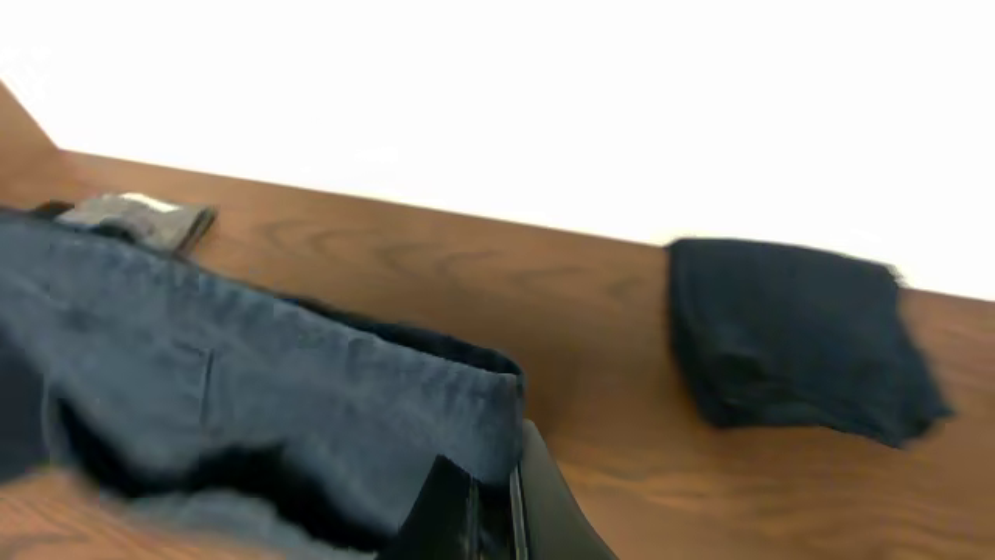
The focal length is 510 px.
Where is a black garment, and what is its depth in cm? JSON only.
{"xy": [799, 357], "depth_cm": 55.2}
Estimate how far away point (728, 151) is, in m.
0.573
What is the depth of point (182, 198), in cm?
83.9
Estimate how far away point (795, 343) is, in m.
0.560
